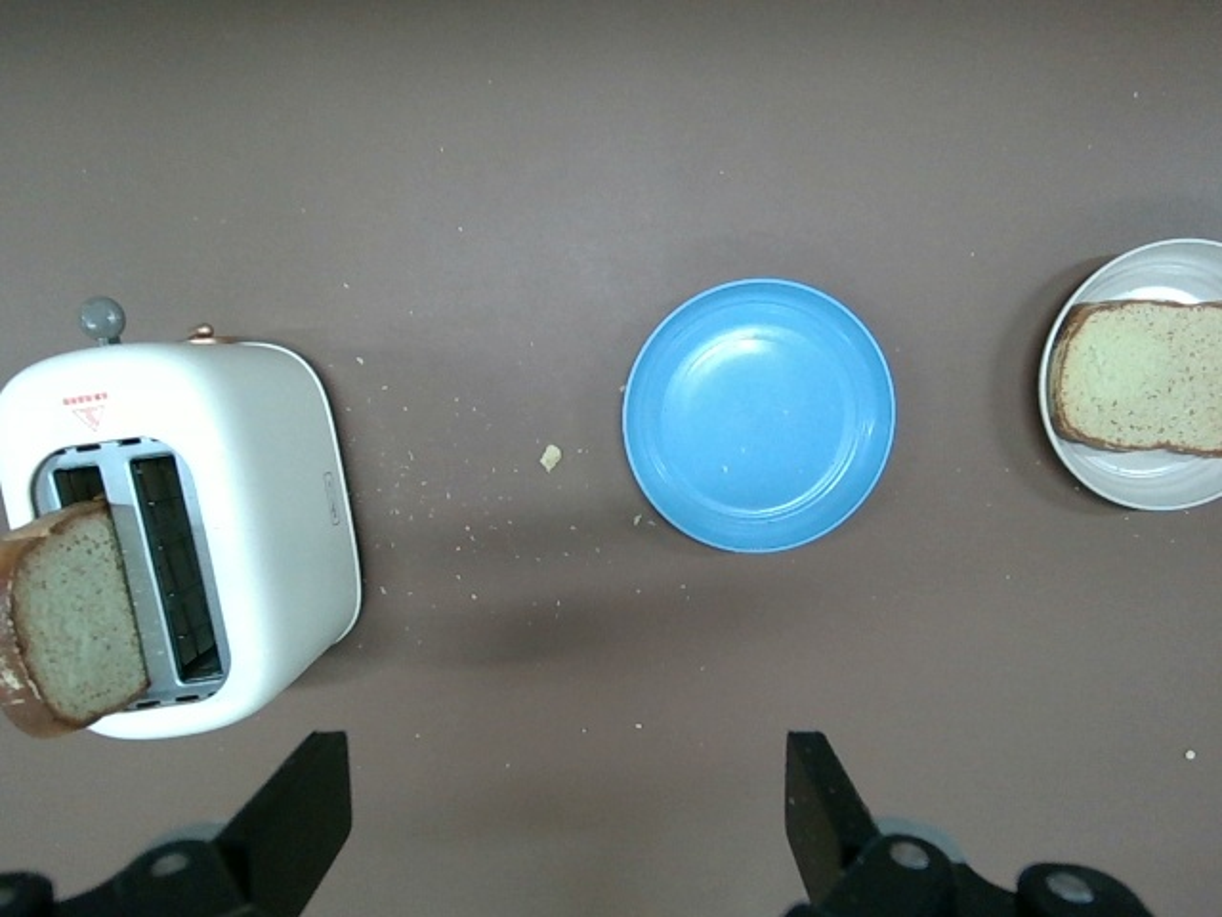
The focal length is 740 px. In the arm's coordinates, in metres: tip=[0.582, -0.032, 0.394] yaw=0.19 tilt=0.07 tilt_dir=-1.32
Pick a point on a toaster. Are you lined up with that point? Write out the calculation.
Toaster: pixel (205, 440)
Going straight down, the gripper lands at: (601, 466)
Offset right in the image ~ -0.208 m
Offset up in the image ~ 0.044 m
Image right, in the arm's axes = (cos(yaw), sin(yaw)) = (cos(0.19), sin(0.19)) = (0.982, 0.189)
Image up, in the arm's axes = (-sin(yaw), cos(yaw)) = (-0.189, 0.982)
Move = offset right * image right + offset up * image up = -0.208 * (0.982, 0.189) + 0.044 * (-0.189, 0.982) = (-0.213, 0.004) m
Goal = tip + move = (0.582, -0.032) + (-0.213, 0.004) = (0.369, -0.028) m
Length of the move = sqrt((-0.213)**2 + 0.004**2) = 0.213 m
Lined up (within 0.02 m)? 0.213 >= 0.02, so no
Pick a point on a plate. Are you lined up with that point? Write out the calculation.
Plate: pixel (757, 392)
Going straight down, the gripper lands at: (601, 466)
Offset right in the image ~ 0.116 m
Offset up in the image ~ 0.053 m
Image right, in the arm's axes = (cos(yaw), sin(yaw)) = (cos(0.19), sin(0.19)) = (0.982, 0.189)
Image up, in the arm's axes = (-sin(yaw), cos(yaw)) = (-0.189, 0.982)
Move = offset right * image right + offset up * image up = 0.116 * (0.982, 0.189) + 0.053 * (-0.189, 0.982) = (0.104, 0.074) m
Goal = tip + move = (0.582, -0.032) + (0.104, 0.074) = (0.686, 0.042) m
Length of the move = sqrt(0.104**2 + 0.074**2) = 0.128 m
Lined up (within 0.02 m)? 0.128 >= 0.02, so no
